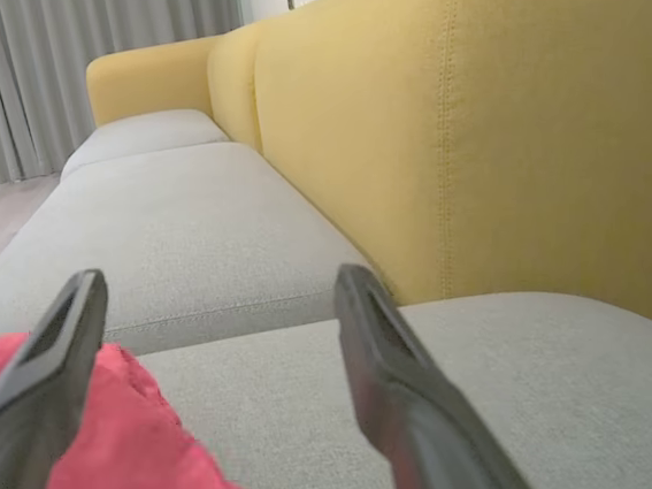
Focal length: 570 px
> Depth-wise, the surface at (345, 17) or the surface at (4, 149): which comes first?
A. the surface at (4, 149)
B. the surface at (345, 17)
B. the surface at (345, 17)
> Report the depth value at the surface at (384, 250).
A. 1.054 meters
B. 0.522 meters
C. 0.742 meters
C. 0.742 meters
> Depth reading at the surface at (585, 70)?
A. 0.602 meters
B. 0.962 meters
C. 0.377 meters
D. 1.536 meters
A. 0.602 meters
> The surface at (455, 10) is how far from the camera?
A. 0.116 meters
B. 0.340 meters
C. 0.583 meters
D. 0.199 meters
C. 0.583 meters
